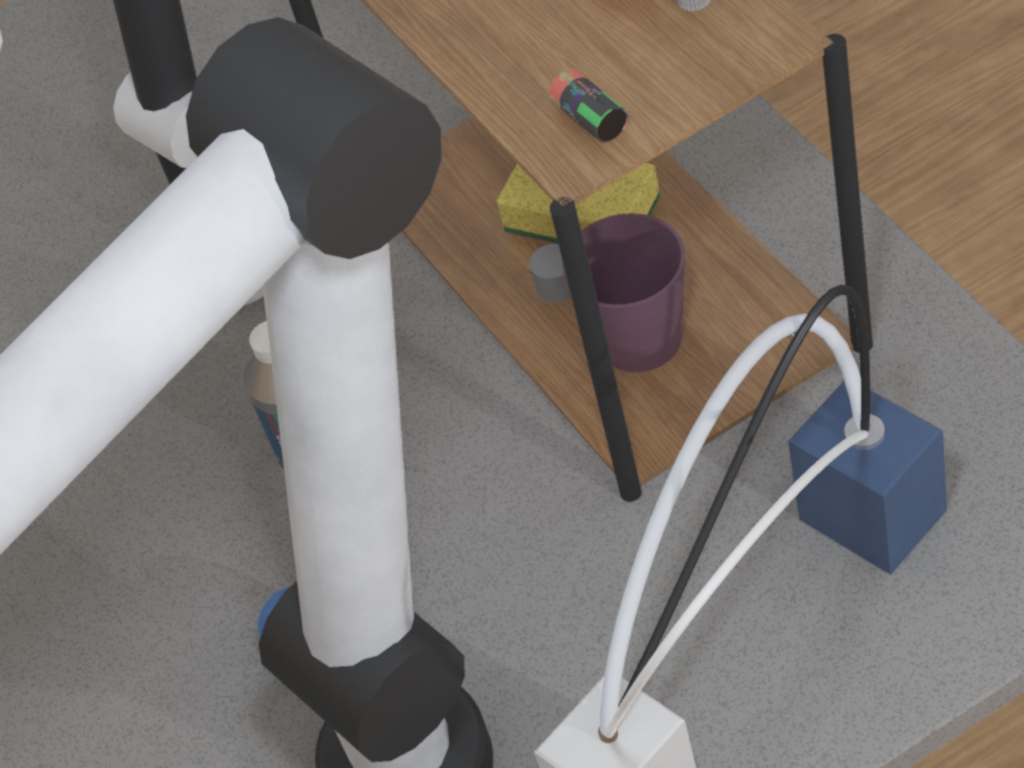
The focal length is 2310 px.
- Is the cylinder at (549, 274) nearer than 3 metres to the camera or not? True or false?
- true
- Is the cup at (633, 275) nearer than 4 metres to the camera or not? True or false?
- true
- Is pixel (880, 23) nearer than 2 metres to the camera or not? True or false?
- false
- Is pixel (574, 506) nearer than 2 metres to the camera or not? True or false?
- true
- Is the battery at (588, 105) nearer than 3 metres to the camera or not? True or false?
- true
